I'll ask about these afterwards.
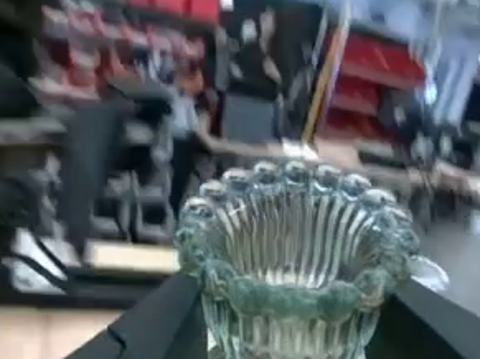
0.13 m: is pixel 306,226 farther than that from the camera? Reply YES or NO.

NO.

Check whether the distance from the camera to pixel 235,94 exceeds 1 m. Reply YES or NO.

YES.

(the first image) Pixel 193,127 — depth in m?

Roughly 2.25 m.

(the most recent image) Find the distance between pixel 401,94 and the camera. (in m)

Roughly 5.01 m.

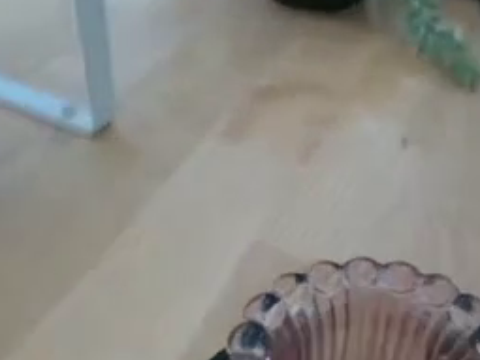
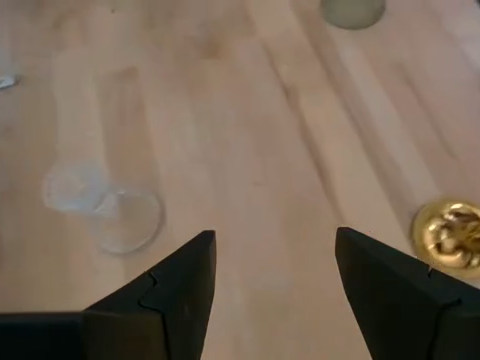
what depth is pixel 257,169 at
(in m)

Roughly 0.30 m.

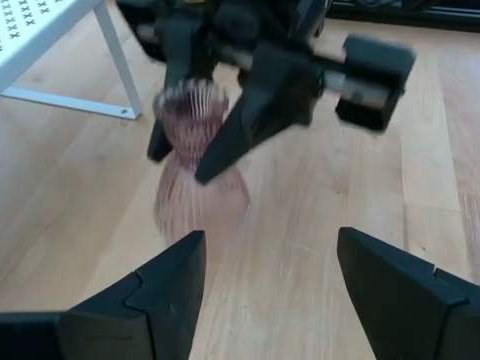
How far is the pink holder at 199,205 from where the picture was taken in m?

Roughly 0.18 m.

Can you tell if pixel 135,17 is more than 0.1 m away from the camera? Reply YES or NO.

YES.

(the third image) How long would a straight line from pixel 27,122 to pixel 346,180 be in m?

Roughly 0.33 m.

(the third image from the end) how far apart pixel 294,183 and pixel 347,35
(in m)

Roughly 0.14 m.

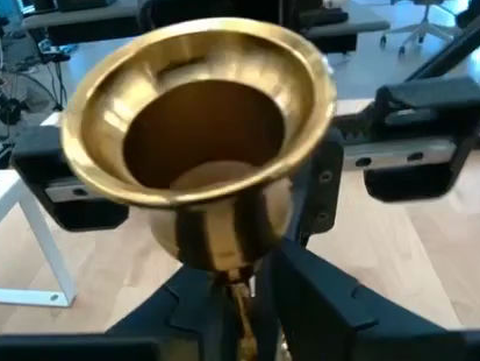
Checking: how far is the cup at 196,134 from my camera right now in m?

Roughly 0.09 m.

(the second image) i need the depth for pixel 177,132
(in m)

Roughly 0.28 m.

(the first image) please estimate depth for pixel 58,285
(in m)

Roughly 0.57 m.

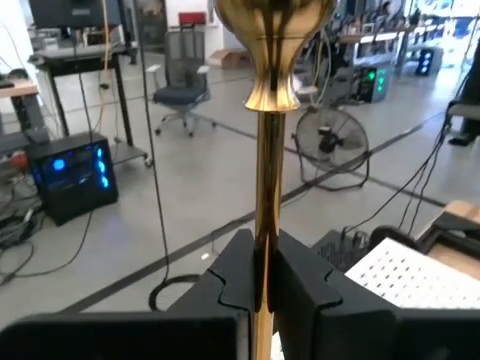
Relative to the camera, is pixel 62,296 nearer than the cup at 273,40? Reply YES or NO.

NO.

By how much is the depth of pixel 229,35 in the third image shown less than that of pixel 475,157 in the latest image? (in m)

2.52 m.

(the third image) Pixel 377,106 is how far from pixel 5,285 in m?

Roughly 0.37 m.

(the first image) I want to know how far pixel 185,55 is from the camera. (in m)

Roughly 2.17 m.

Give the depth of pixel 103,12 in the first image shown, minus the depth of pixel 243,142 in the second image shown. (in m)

1.76 m.

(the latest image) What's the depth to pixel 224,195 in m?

Roughly 2.39 m.

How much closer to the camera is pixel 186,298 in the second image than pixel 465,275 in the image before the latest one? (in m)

0.13 m.

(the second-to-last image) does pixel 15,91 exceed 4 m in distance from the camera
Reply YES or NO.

NO.

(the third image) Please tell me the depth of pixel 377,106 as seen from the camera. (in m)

Roughly 0.31 m.

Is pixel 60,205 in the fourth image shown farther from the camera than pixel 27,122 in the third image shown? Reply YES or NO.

NO.

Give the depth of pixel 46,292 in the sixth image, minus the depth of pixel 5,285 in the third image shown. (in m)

1.28 m.

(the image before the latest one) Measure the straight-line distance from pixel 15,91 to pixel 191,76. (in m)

Roughly 2.44 m.

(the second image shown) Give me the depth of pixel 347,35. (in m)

Roughly 0.36 m.

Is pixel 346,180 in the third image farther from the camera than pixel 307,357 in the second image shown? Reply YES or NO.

YES.

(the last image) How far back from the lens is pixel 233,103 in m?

Roughly 4.43 m.

